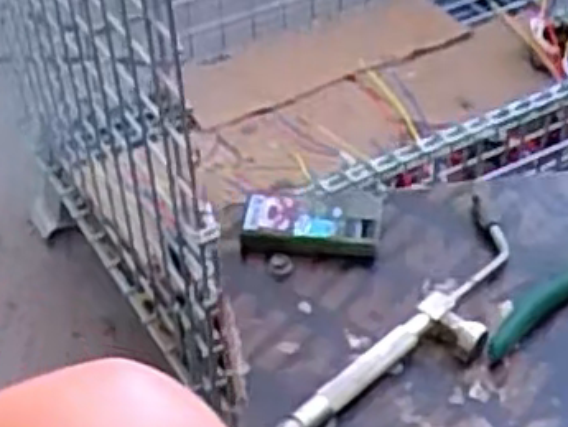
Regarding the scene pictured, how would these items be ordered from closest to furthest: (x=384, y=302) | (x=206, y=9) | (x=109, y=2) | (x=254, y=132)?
(x=384, y=302) → (x=109, y=2) → (x=254, y=132) → (x=206, y=9)

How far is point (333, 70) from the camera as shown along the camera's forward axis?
1418mm

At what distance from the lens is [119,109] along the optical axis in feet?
3.08

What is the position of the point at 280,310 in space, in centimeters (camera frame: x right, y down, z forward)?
(-0.2, 4.5, 47.8)

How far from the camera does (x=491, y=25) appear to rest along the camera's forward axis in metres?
1.46

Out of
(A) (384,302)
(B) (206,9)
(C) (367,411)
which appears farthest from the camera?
(B) (206,9)

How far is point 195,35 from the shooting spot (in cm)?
146.2

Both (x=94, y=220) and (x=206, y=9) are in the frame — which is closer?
(x=94, y=220)

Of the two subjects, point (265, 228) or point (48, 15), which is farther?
point (48, 15)

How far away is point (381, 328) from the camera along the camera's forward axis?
465mm

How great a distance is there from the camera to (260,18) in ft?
5.13

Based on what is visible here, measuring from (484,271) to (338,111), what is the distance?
826 mm

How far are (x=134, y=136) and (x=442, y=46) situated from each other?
0.66m

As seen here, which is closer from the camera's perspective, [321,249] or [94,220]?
[321,249]

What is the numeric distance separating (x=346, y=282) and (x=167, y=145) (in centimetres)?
40.1

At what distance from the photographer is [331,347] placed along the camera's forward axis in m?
0.46

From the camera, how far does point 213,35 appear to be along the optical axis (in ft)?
4.81

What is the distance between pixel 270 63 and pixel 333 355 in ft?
3.44

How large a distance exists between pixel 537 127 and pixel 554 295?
52.5 centimetres

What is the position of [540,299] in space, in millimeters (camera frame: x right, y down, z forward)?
(119, 40, 471)

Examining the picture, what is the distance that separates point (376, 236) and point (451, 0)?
1196 millimetres

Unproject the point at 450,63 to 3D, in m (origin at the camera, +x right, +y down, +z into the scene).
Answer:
(0.235, -0.211, 1.446)

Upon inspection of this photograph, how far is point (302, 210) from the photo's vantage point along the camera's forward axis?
513mm
